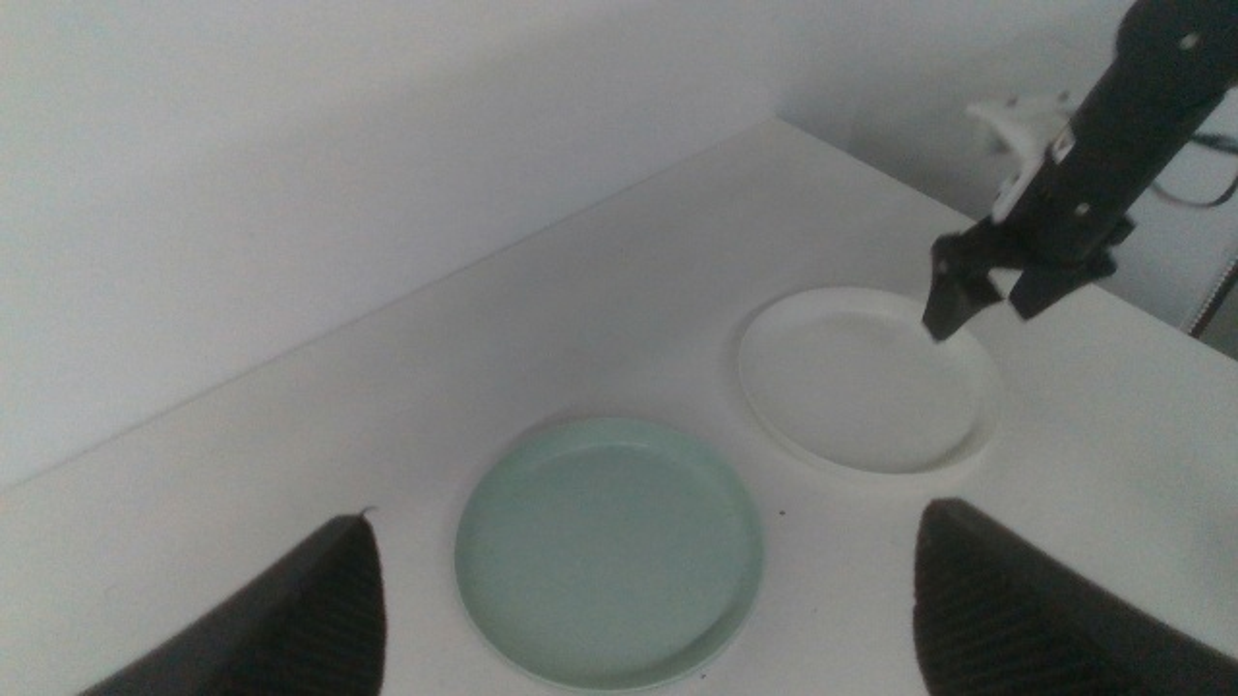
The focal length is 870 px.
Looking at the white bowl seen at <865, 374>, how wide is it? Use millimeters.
Somewhere near 185 millimeters.

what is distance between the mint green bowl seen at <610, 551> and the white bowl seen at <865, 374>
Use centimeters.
It's about 24 centimeters.

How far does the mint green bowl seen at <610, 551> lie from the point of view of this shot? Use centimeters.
Estimated at 54 centimeters.

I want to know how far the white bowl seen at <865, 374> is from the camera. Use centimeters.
Around 65 centimeters.

